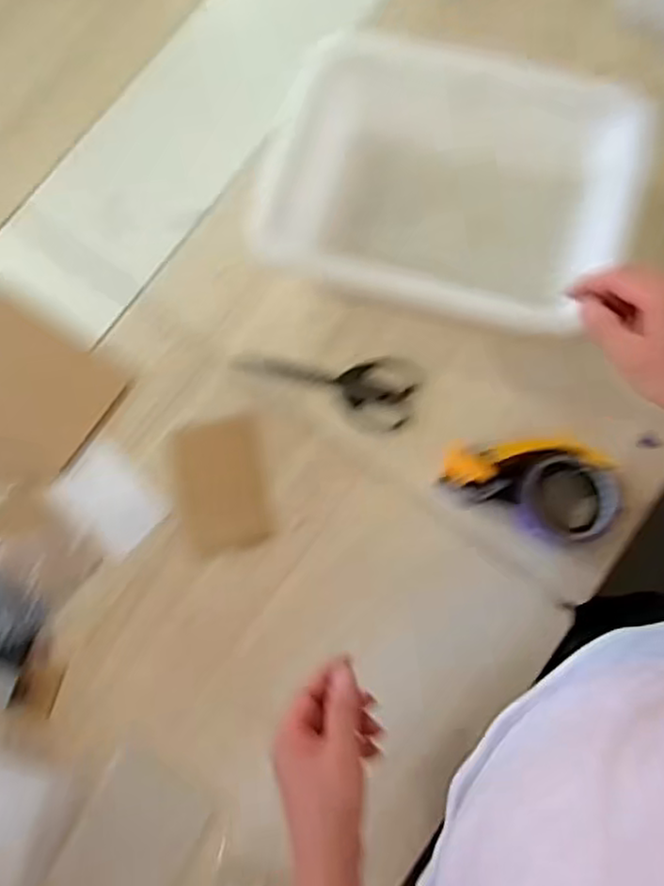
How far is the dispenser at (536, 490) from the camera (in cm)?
68.4
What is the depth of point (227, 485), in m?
0.75
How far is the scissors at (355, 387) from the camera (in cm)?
76.1
